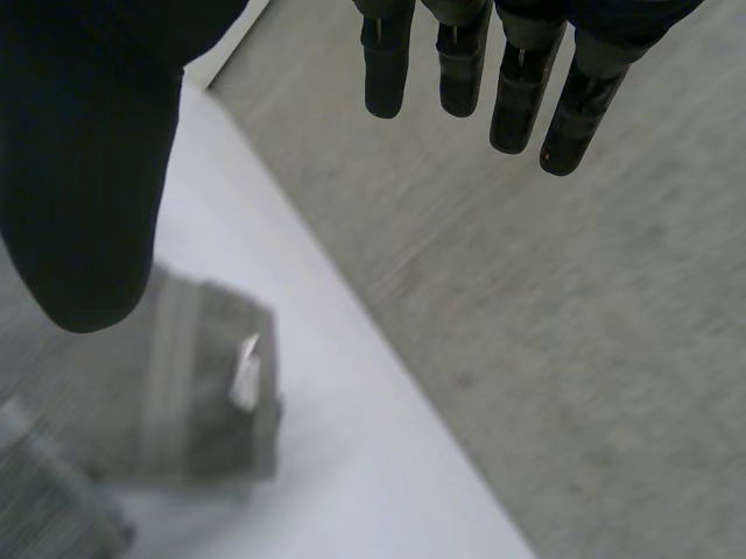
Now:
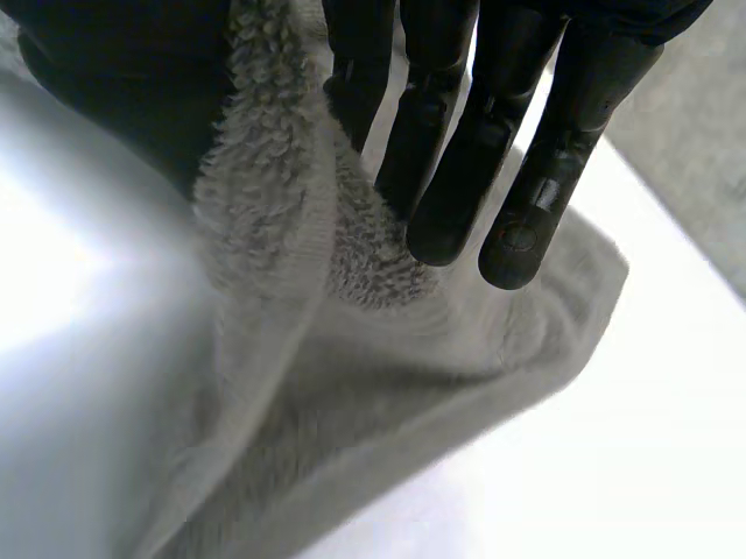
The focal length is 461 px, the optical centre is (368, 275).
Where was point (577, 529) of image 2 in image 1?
out of view
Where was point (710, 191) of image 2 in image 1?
[447, 378]
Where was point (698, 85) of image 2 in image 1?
[434, 300]
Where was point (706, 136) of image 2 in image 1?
[442, 337]
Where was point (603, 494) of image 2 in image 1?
out of view
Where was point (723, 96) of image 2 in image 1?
[448, 310]
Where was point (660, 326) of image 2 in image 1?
[377, 509]
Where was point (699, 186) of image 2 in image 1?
[441, 374]
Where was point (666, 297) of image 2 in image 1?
[392, 479]
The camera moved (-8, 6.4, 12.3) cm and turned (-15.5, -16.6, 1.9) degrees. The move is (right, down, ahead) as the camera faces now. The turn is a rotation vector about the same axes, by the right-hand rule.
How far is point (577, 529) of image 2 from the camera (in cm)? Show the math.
Match in image 1: out of view, so can't triangulate
Estimated depth ≈ 20.5 cm
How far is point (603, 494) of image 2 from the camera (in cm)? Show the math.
Match in image 1: out of view, so can't triangulate
Estimated depth ≈ 22.5 cm
